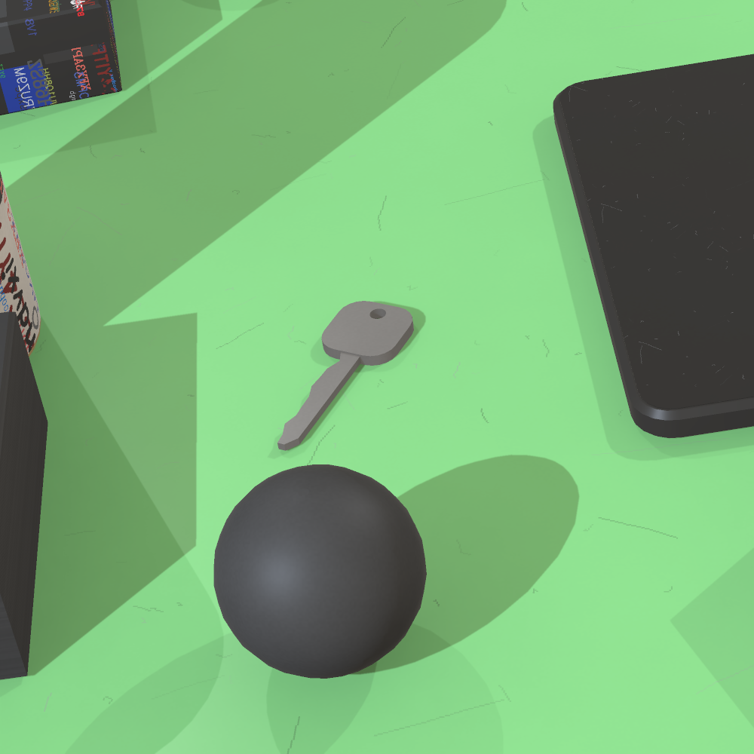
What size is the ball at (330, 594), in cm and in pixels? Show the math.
Actual size ≈ 4.2 cm
Opposite edges: (271, 476), (367, 667)
Size in pixels = sqrt((367 - 271)^2 + (667 - 476)^2) = 214 px
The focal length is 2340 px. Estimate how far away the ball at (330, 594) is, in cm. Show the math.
Depth = focal length * actual size / size in pixels = 2340 * 4.2 / 214 = 45.9 cm
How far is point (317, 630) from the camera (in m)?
0.451
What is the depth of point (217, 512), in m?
0.520
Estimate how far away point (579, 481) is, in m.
0.512
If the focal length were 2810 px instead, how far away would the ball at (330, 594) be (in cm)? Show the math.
Depth = focal length * actual size / size in pixels = 2810 * 4.2 / 214 = 55.1 cm
